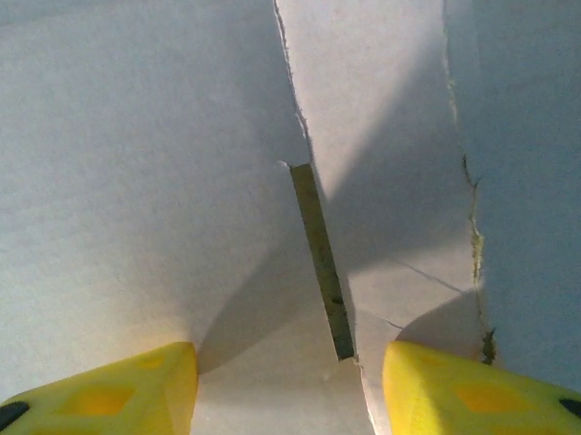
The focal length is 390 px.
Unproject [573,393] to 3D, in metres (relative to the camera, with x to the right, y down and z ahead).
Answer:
(0.048, 0.030, 0.066)

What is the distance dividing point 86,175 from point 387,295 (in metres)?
0.07

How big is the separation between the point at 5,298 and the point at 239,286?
5.5 centimetres

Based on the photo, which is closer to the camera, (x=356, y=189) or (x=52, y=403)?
(x=52, y=403)

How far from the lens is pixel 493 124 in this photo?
3.21 inches

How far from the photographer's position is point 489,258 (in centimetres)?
8.6

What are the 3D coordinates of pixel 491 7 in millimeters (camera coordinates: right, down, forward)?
(40, -42, 78)

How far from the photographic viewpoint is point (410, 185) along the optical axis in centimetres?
8.4

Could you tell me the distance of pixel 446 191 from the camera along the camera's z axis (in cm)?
8.4

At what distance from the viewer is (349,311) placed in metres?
0.09

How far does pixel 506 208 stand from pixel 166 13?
0.08 meters

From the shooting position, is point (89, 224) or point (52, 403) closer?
point (52, 403)

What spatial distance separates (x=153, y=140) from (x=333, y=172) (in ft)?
0.13

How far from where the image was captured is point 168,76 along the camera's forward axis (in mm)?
77

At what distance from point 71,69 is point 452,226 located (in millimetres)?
87

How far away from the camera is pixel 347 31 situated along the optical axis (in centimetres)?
7.7

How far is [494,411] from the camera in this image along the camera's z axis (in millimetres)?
61

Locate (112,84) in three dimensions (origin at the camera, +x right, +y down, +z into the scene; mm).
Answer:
(-37, -27, 78)

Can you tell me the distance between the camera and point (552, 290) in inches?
3.43
